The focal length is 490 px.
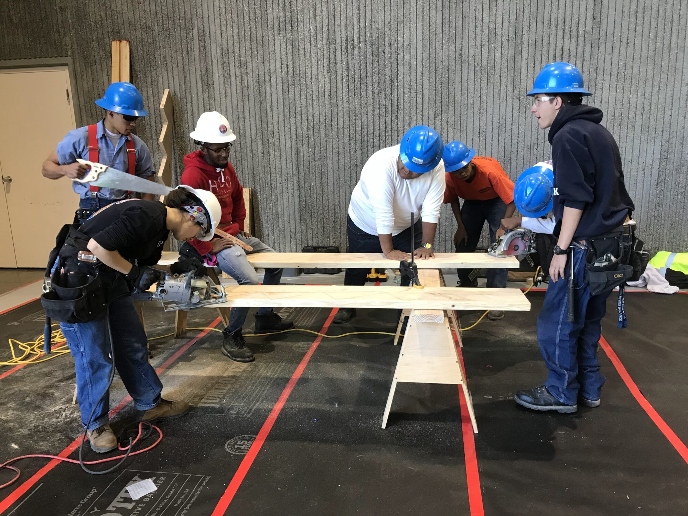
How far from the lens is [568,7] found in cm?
538

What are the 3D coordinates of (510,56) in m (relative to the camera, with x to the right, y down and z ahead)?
(1.89, -2.29, 5.59)

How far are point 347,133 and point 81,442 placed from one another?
4.46 metres

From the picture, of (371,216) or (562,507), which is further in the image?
(371,216)

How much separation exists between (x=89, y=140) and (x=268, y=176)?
302cm

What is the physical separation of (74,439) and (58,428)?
0.68 ft

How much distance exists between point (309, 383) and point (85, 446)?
1.44 meters

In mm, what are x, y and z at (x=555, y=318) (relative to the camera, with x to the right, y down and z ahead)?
(1248, 357, 2898)

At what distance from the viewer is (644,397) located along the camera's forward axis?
3205 mm

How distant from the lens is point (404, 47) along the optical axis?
18.7 feet

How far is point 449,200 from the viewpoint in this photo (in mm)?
4676

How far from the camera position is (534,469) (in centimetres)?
253

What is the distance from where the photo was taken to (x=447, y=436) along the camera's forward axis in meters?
2.85

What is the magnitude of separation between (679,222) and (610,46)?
2.16 meters

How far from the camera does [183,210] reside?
2.71 m

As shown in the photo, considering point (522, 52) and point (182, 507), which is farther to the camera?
point (522, 52)

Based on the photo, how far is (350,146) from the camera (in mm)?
6059

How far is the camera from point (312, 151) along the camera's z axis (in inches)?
242

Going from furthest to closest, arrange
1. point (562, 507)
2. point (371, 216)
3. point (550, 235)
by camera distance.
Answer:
point (371, 216), point (550, 235), point (562, 507)

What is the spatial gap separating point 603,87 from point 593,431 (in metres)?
4.22

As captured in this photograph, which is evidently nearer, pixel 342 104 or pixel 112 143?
pixel 112 143

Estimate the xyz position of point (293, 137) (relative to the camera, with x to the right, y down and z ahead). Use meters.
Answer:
(-0.63, -1.50, 6.13)

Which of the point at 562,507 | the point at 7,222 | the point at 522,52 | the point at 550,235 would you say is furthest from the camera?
the point at 7,222
